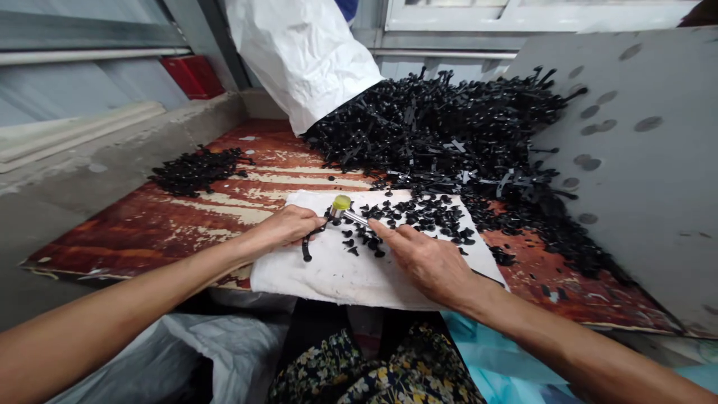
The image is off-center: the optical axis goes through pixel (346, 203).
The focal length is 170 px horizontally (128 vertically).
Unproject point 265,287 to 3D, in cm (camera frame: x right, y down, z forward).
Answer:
(-10.9, 14.9, 23.4)

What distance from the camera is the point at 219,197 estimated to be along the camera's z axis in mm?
388

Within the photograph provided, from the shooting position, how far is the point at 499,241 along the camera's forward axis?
0.303m

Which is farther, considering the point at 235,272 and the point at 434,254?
the point at 235,272

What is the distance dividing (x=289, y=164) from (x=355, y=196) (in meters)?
0.254

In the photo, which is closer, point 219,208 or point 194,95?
point 219,208

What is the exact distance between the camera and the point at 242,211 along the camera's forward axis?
0.356m

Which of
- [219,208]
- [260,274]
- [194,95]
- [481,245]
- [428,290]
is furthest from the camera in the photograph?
[194,95]

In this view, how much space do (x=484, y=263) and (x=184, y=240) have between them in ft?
1.606

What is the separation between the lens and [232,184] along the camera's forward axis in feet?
1.382

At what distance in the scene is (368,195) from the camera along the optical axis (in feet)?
1.185

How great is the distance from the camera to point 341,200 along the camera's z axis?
24.7 centimetres

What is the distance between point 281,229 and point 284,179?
28.0 cm

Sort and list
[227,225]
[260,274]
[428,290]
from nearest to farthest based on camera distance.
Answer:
[428,290], [260,274], [227,225]

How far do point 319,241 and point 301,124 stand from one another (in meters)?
0.409

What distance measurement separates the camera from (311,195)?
0.375 m

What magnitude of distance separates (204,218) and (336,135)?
15.66 inches

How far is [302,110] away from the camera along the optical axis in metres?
0.410

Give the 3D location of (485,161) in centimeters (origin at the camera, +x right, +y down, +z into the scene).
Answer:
(29.0, -11.5, 36.5)

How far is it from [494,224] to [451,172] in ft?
0.507

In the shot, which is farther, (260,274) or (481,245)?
(481,245)

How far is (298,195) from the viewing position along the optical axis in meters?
0.372

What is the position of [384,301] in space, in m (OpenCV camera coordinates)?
(0.049, 0.168, 0.226)
